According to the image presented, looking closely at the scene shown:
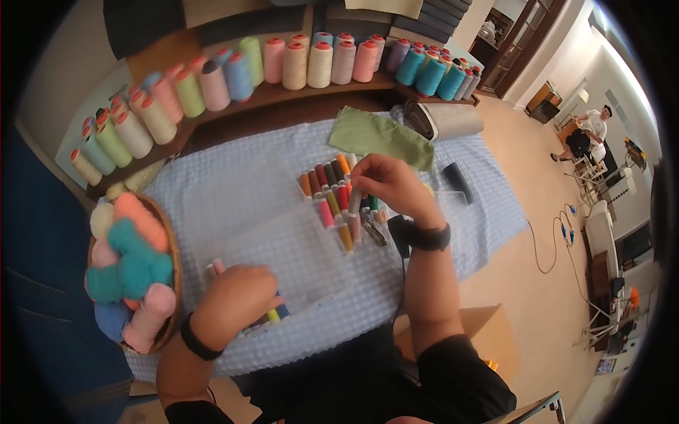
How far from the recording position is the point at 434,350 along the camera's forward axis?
27.8 centimetres

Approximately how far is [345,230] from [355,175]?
0.120 meters

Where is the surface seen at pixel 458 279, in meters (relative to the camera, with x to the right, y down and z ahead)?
(0.276, 0.147, 0.416)

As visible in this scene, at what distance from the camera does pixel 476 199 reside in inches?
19.67

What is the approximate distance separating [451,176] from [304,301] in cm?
45.7

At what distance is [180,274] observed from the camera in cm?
27.6

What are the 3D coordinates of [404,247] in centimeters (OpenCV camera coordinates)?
(11.3, 5.5, 34.2)

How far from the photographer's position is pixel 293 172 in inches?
17.41

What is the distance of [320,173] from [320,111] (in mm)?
198

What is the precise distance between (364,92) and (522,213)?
2.105 ft

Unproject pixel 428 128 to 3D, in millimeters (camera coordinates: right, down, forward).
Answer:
(247, -227, 509)

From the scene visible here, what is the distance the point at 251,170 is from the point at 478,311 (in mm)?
987

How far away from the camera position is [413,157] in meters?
0.465

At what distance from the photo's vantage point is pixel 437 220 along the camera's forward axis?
0.296 meters

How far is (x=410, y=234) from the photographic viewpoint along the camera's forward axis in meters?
0.331

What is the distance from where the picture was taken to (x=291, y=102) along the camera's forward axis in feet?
1.656

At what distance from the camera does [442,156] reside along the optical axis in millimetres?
536

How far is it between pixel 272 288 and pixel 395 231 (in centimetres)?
20.5
